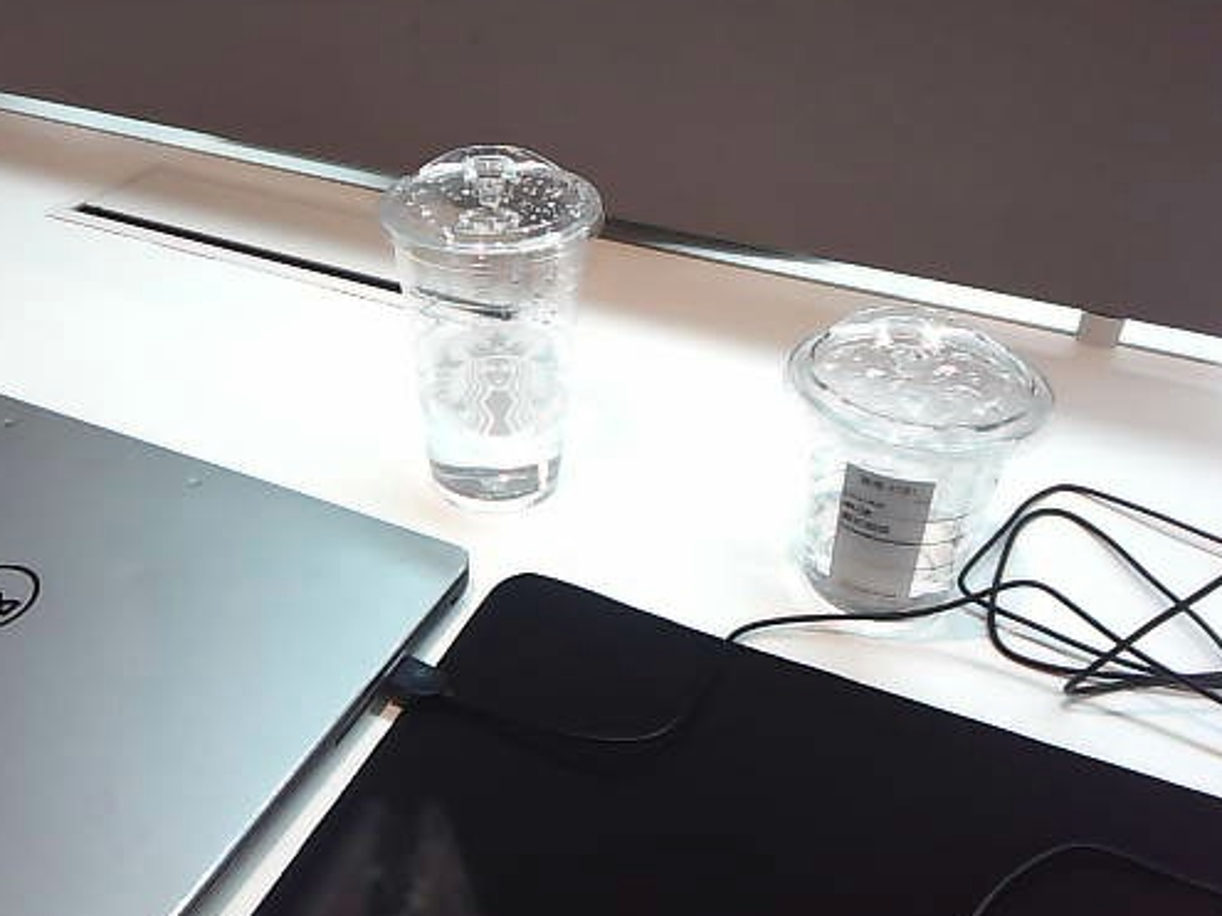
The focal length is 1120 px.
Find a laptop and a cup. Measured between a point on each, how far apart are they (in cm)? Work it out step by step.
Laptop: at (85, 643), depth ≈ 43.9 cm
Cup: at (490, 223), depth ≈ 46.3 cm
Offset across the image ≈ 23.0 cm
Depth offset = 46.3 - 43.9 = 2.4 cm
Total distance = sqrt(offset across the image^2 + depth offset^2) = sqrt(23.0^2 + 2.4^2) = 23.1 cm
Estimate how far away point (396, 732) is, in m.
0.410
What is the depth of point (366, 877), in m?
0.086
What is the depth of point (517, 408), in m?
0.505
